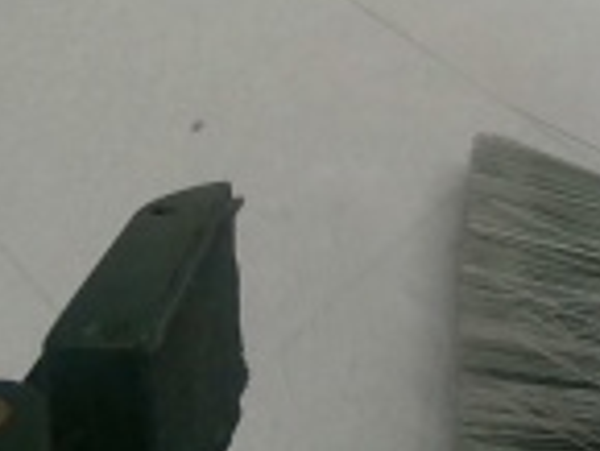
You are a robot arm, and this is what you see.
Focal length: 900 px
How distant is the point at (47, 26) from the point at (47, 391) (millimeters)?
about 156 mm
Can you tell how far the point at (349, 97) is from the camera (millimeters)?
about 189 mm
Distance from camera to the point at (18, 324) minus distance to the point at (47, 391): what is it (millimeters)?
about 97 mm
